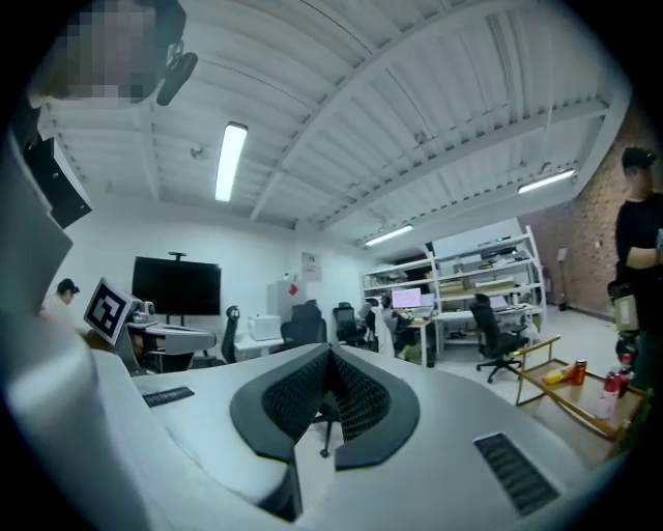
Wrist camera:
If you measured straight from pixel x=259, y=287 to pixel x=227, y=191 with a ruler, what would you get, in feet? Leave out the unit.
8
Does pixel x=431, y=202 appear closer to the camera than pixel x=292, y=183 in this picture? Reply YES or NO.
NO.
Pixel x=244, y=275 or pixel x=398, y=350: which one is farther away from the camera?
pixel x=244, y=275
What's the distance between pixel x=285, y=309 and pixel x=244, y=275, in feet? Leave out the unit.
5
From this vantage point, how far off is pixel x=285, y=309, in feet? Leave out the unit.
11
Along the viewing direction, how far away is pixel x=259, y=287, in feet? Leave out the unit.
13
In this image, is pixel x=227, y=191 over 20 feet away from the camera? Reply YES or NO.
NO.
